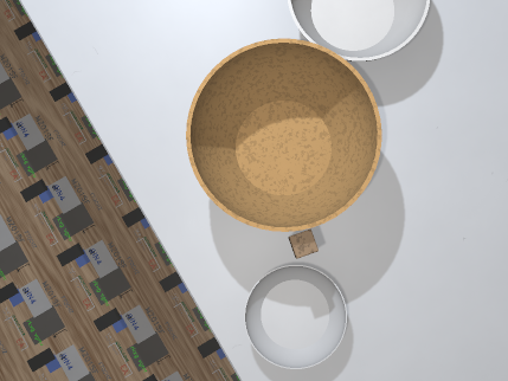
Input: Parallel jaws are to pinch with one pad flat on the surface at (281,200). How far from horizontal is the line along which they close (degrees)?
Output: 37 degrees
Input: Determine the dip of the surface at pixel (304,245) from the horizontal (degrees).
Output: 0 degrees
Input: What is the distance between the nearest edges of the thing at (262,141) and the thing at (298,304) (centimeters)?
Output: 5 centimetres
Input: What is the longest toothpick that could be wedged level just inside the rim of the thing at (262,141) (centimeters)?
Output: 17 centimetres
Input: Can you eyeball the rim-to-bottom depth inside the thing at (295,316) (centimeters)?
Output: 2 centimetres
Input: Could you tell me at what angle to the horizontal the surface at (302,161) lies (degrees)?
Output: 0 degrees
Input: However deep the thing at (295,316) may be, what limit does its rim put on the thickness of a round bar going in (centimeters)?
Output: 10 centimetres
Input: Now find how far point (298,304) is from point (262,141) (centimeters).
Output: 17 centimetres
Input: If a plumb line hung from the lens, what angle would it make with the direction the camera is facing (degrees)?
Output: 6 degrees
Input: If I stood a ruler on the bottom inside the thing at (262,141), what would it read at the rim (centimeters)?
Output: 8 centimetres
